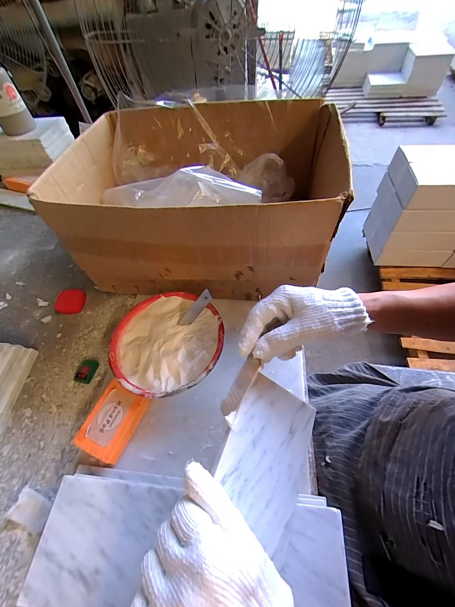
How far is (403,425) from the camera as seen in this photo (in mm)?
337

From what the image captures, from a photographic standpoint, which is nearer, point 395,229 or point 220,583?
point 220,583

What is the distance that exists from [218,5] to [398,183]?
3.035 feet

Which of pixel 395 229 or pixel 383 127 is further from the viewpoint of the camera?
pixel 383 127

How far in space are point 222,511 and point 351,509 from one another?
23.0 centimetres

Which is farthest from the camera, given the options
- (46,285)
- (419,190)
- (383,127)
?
(383,127)

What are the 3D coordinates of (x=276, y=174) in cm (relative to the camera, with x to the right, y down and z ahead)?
(9.5, -24.9, 49.6)

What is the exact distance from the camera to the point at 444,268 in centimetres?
124.8

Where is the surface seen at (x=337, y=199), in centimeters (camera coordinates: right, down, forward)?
(12.3, -11.6, 28.6)

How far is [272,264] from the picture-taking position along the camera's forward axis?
1.224 feet

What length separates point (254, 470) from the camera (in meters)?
0.252

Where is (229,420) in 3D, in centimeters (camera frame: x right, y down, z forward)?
(0.2, 11.5, 25.3)

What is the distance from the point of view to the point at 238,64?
0.763m

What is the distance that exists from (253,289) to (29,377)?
40.5 cm

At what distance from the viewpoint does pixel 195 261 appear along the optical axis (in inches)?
14.99

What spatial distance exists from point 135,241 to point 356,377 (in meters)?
0.491

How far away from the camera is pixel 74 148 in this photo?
1.426 feet

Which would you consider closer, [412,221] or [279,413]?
[279,413]

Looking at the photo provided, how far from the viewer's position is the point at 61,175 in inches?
16.02

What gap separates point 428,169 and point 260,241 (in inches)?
46.52

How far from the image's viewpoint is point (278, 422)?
0.927 feet

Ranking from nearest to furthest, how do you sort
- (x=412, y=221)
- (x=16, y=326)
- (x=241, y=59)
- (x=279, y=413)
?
(x=279, y=413) → (x=16, y=326) → (x=241, y=59) → (x=412, y=221)

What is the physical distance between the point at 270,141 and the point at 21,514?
71.0 centimetres
